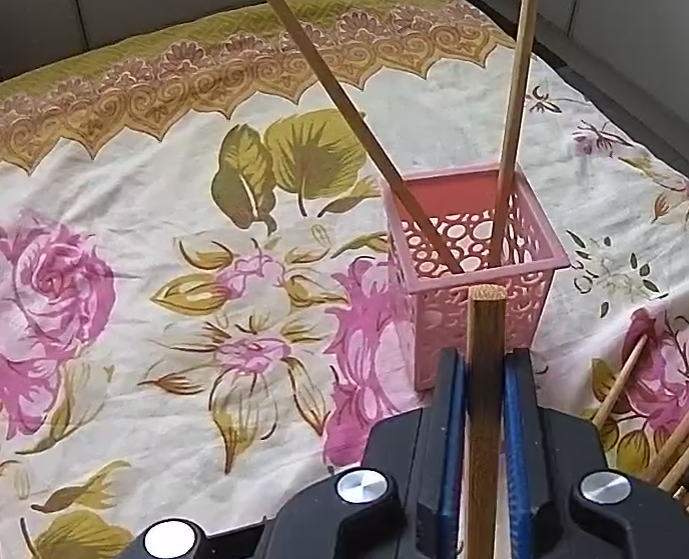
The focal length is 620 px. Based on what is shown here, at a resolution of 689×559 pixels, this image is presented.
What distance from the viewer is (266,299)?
397 millimetres

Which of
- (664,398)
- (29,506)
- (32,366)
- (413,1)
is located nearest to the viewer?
(29,506)

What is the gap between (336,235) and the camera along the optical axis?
0.430m

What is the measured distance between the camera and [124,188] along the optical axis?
45.7cm

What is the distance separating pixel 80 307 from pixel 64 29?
81.6cm

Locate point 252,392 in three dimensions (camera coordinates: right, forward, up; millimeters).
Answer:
(-55, 356, -66)

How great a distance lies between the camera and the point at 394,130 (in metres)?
0.498

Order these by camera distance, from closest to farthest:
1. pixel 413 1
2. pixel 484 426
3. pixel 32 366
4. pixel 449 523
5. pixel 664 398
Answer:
pixel 449 523 < pixel 484 426 < pixel 664 398 < pixel 32 366 < pixel 413 1

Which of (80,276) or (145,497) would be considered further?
(80,276)

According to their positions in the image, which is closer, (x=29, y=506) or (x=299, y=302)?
(x=29, y=506)

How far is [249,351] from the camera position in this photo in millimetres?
374

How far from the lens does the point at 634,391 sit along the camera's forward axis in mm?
339

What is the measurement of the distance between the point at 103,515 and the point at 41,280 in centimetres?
17.9

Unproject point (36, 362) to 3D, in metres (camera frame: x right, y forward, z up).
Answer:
(-0.203, 0.365, -0.057)

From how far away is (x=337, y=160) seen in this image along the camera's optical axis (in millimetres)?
477

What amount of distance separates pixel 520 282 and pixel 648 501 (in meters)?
0.221

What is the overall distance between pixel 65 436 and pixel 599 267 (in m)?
0.365

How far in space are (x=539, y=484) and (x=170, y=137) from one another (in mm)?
470

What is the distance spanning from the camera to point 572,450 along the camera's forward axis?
9.0 cm

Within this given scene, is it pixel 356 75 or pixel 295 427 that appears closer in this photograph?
pixel 295 427

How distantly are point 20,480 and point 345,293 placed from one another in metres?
0.240

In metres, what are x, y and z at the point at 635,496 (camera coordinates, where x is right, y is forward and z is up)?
(0.037, 0.073, -0.030)

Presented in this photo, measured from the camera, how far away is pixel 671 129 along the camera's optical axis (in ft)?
3.020
